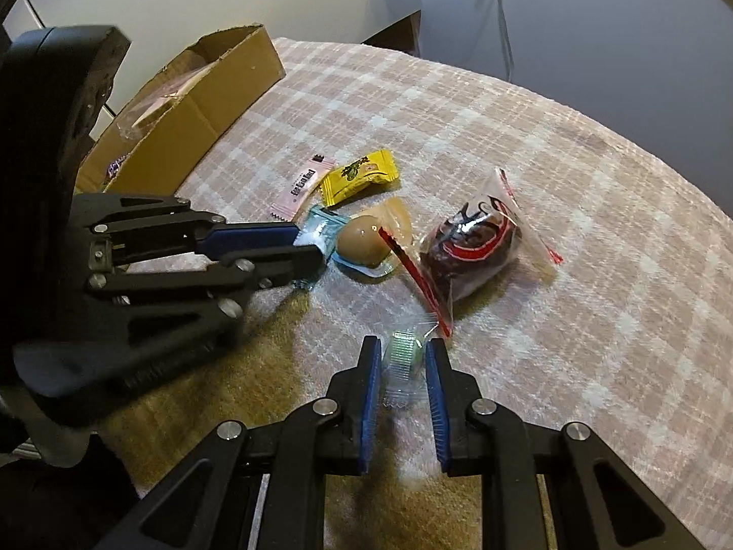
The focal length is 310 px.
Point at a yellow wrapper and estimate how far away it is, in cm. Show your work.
Location: (376, 168)
Edges: (321, 191), (394, 162)
Span in pixels = √((394 − 321)² + (191 − 162)²) = 79 px
Physical span ≈ 4.6 cm
Depth = focal length × physical span / span in pixels = 310 × 4.6 / 79 = 18.1 cm
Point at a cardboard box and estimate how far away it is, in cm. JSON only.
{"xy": [246, 65], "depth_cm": 21.1}
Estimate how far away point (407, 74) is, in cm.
21.7
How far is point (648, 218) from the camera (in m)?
0.140
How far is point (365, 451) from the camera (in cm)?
6.7
